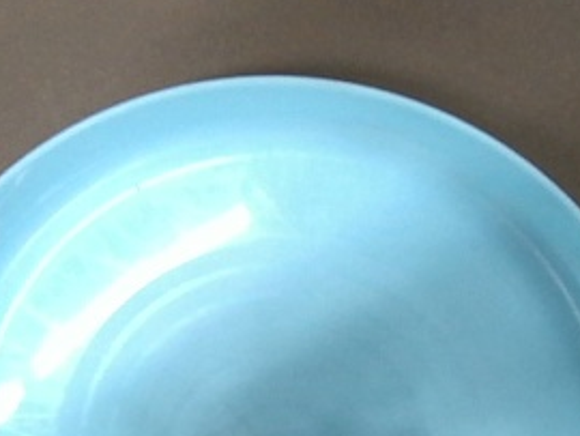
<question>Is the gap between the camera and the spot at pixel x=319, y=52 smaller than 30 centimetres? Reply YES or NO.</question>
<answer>YES</answer>
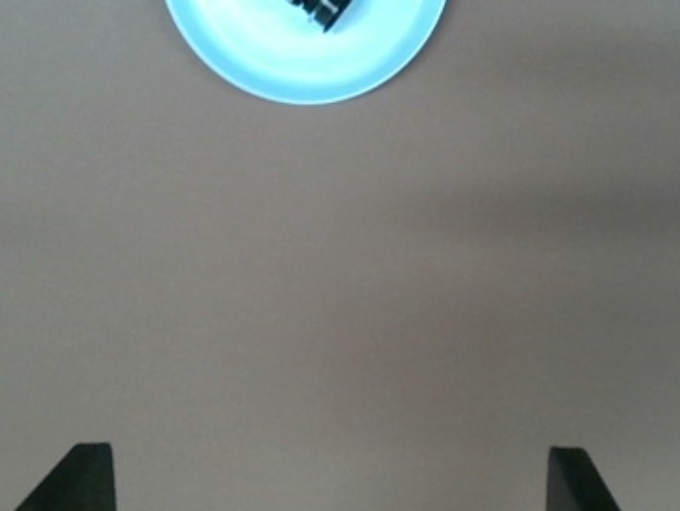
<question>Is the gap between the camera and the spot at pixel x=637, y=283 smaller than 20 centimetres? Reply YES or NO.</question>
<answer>NO</answer>
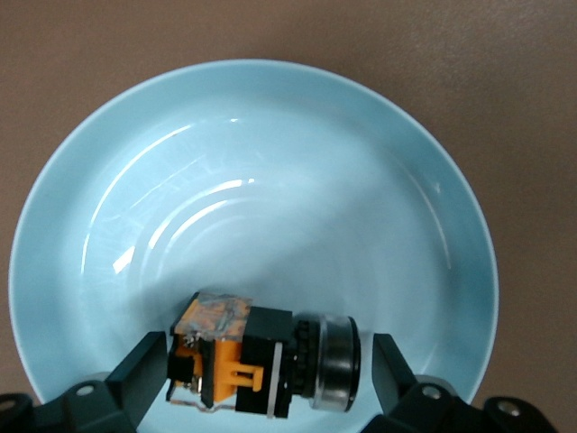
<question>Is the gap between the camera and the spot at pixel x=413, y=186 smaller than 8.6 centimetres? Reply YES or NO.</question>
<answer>NO</answer>
